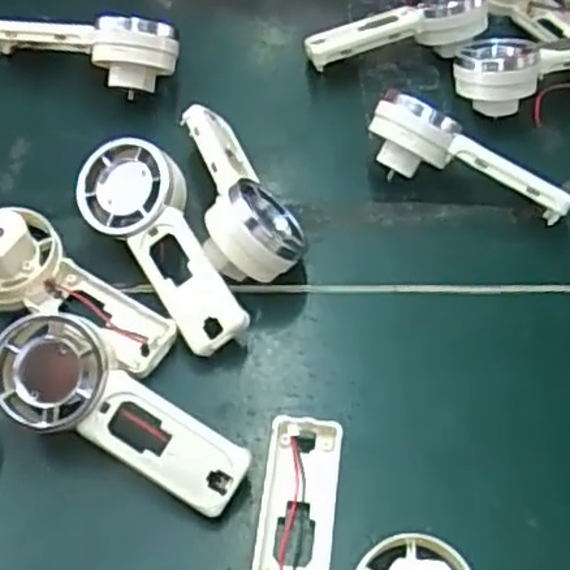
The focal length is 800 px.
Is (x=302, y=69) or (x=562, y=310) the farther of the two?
(x=302, y=69)

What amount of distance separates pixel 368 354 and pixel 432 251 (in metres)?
0.057

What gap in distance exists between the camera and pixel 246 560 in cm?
27.4

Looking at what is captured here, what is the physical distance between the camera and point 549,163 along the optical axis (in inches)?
14.19

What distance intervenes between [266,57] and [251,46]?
0.011 meters

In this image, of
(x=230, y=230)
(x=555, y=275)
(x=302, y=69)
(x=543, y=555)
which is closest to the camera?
(x=543, y=555)

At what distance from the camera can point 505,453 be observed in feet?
0.943

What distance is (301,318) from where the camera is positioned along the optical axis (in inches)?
12.67

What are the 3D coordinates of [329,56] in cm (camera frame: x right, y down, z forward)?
(2.2, -11.2, 38.1)

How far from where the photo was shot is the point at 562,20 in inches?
16.03

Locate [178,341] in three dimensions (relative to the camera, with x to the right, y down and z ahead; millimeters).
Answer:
(-40, 21, 311)

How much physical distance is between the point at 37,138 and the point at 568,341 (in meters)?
0.252

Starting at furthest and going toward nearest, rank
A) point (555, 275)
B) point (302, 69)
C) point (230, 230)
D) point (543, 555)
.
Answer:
point (302, 69), point (555, 275), point (230, 230), point (543, 555)

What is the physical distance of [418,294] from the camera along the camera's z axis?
1.081 ft

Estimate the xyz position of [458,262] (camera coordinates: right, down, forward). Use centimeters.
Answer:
(7.4, -1.0, 33.5)

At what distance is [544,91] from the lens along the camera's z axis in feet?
1.240

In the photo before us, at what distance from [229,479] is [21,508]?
0.075 metres

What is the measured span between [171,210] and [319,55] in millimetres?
125

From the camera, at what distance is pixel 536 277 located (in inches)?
13.08

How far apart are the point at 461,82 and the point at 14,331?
223 mm

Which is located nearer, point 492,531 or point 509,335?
point 492,531

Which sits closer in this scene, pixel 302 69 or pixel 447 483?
pixel 447 483

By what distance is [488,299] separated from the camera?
1.072ft
